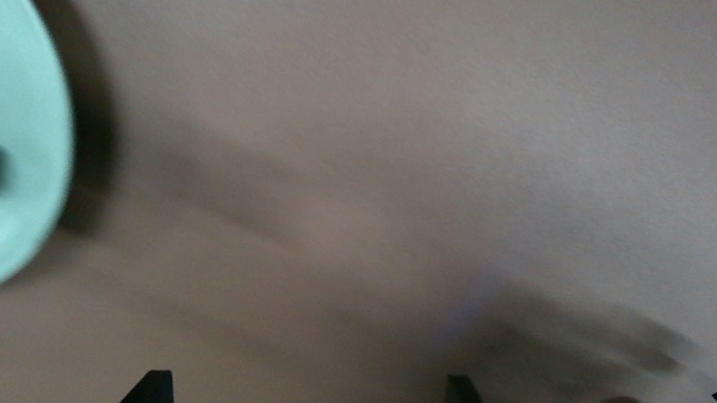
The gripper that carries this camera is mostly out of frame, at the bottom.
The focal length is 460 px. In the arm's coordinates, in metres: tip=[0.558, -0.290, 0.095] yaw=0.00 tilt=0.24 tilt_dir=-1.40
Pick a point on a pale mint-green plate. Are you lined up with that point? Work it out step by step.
Pale mint-green plate: pixel (10, 90)
Spot straight below the gripper: (312, 281)
Gap right in the picture ~ -0.137 m
Gap up in the picture ~ 0.106 m
Picture right, in the arm's axes = (cos(yaw), sin(yaw)) = (cos(0.00), sin(0.00)) = (1.000, 0.000)
Picture up, in the arm's axes = (-sin(yaw), cos(yaw)) = (0.000, 1.000)
Move = gap right * picture right + gap up * picture up = -0.137 * (1.000, 0.000) + 0.106 * (0.000, 1.000) = (-0.137, 0.106) m
Target = tip + move = (0.558, -0.290) + (-0.137, 0.106) = (0.421, -0.184) m
Length of the move = sqrt((-0.137)**2 + 0.106**2) = 0.173 m
Lined up (within 0.02 m)? 0.173 >= 0.02, so no
